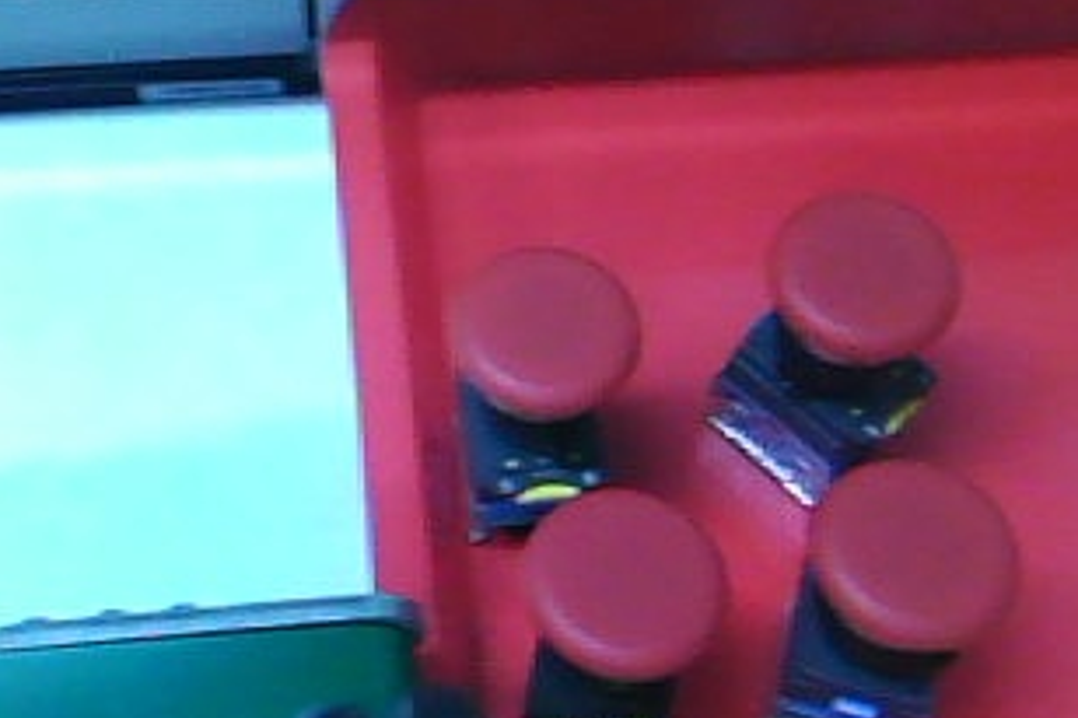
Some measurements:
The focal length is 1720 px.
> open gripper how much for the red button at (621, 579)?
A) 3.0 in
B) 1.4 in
B) 1.4 in
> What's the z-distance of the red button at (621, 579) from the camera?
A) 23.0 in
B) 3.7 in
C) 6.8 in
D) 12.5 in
D) 12.5 in
